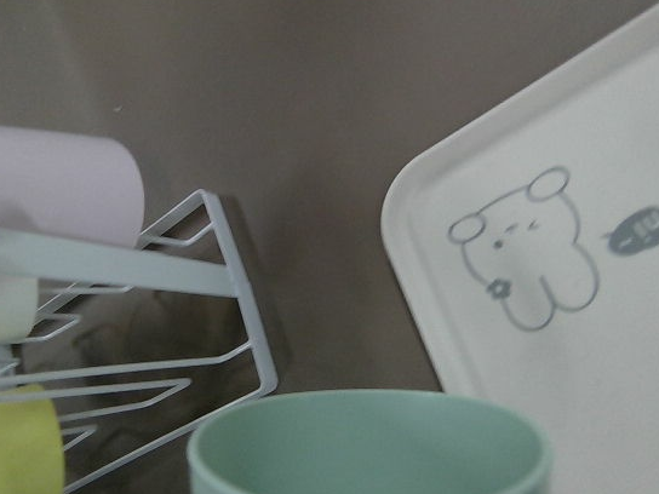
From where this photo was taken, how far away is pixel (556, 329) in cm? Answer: 25.4
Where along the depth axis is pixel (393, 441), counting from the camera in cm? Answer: 16.8
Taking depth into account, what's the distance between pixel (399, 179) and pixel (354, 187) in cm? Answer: 3.6
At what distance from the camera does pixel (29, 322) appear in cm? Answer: 30.6
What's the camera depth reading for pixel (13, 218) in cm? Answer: 23.0
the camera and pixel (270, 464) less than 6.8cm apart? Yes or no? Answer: no
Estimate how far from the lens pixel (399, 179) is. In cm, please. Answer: 28.6
